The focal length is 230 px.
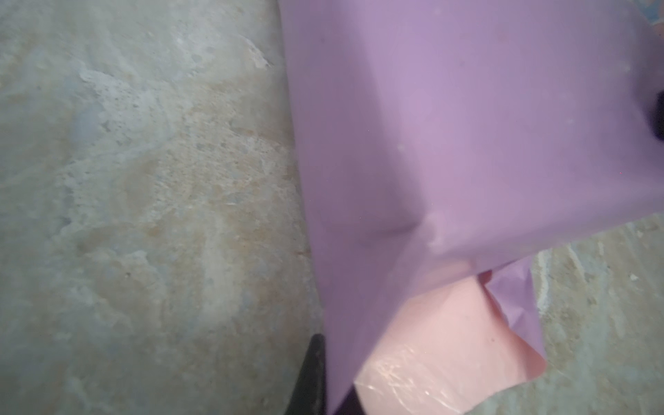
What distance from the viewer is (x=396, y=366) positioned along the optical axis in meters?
0.10

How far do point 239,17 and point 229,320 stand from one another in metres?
0.16

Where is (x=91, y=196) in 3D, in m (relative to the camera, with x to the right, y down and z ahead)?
(-0.098, -0.006, 0.096)

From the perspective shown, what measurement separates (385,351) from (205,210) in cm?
10.0

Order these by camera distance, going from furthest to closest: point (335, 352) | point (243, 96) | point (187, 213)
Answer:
point (243, 96), point (187, 213), point (335, 352)

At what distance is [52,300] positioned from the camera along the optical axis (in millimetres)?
84

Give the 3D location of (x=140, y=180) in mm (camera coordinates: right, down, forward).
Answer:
(-83, -13, 103)

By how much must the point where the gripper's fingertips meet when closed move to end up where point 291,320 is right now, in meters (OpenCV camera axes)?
(-0.015, -0.007, 0.007)

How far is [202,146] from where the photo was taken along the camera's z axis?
4.51 inches

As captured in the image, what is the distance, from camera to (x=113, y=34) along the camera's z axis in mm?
120

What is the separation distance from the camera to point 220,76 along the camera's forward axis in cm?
12.9

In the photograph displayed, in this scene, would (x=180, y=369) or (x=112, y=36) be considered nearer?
(x=180, y=369)

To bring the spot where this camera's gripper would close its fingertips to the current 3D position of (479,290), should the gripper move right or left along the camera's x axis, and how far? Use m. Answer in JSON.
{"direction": "right", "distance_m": 0.083}

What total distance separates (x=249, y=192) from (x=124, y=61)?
9.0cm

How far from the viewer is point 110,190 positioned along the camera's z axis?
9.9cm

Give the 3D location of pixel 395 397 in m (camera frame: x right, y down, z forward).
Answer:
(0.029, 0.073, 0.099)

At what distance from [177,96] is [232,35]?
52mm

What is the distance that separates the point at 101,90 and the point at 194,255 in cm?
8.8

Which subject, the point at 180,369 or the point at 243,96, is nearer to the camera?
the point at 180,369

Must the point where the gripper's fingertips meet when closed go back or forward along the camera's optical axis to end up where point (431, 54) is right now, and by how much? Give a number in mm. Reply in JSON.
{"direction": "back", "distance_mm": 46}

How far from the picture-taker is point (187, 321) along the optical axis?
0.09 metres

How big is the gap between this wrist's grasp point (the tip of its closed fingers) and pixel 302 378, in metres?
0.03

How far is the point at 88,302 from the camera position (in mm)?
86

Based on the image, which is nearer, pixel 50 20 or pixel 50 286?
pixel 50 286

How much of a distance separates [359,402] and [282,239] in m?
0.07

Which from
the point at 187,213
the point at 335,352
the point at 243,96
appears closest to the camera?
the point at 335,352

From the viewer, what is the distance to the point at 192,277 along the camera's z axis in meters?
0.10
